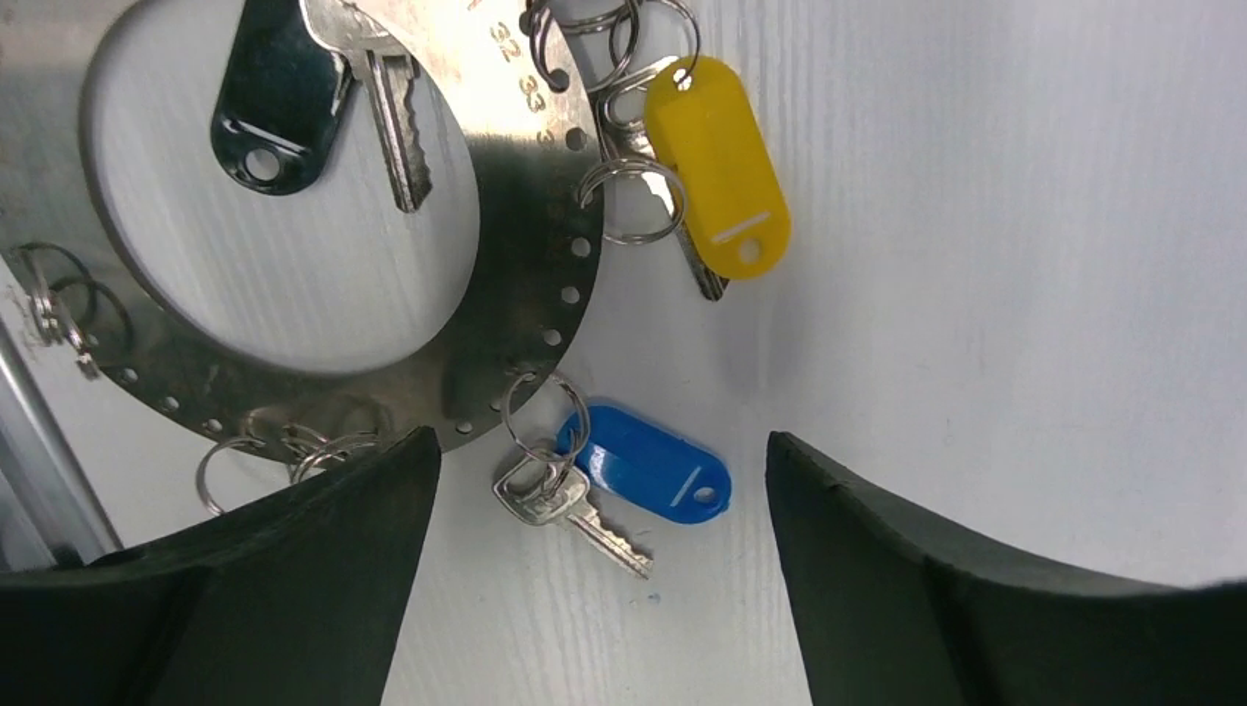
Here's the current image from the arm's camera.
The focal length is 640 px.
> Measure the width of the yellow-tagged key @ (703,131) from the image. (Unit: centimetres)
Approx. 1.9 centimetres.
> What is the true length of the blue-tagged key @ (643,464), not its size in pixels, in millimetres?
Approx. 42 millimetres.
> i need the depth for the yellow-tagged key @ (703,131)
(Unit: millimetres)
Approx. 134 millimetres.
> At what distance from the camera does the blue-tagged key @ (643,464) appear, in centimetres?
Approx. 16.7 centimetres.
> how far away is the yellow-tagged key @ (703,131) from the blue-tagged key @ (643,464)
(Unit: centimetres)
Approx. 8.3 centimetres.
